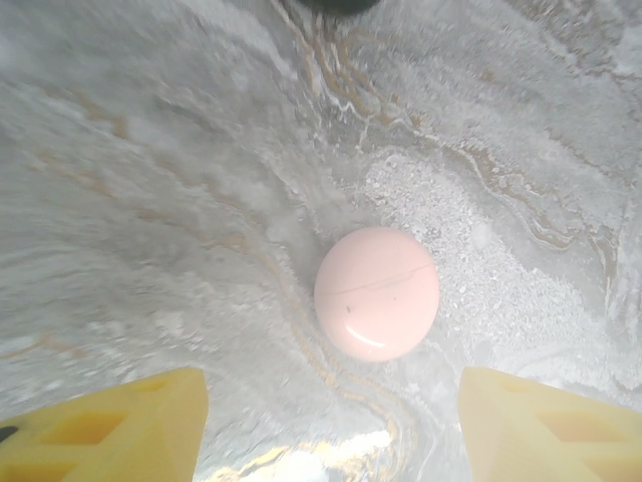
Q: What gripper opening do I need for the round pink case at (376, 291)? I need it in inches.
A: Around 1.8 inches
